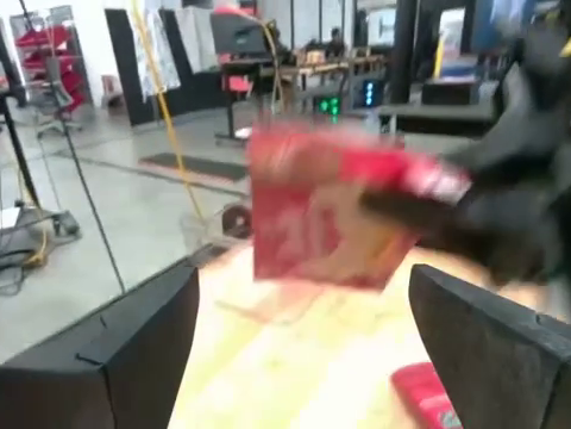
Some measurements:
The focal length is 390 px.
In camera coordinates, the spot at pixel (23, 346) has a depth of 160 centimeters.
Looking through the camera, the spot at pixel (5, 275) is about 212 centimeters away.
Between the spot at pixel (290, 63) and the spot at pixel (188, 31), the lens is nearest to the spot at pixel (290, 63).
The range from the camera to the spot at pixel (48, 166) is 400 centimeters.
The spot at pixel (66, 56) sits 519 centimeters from the camera.
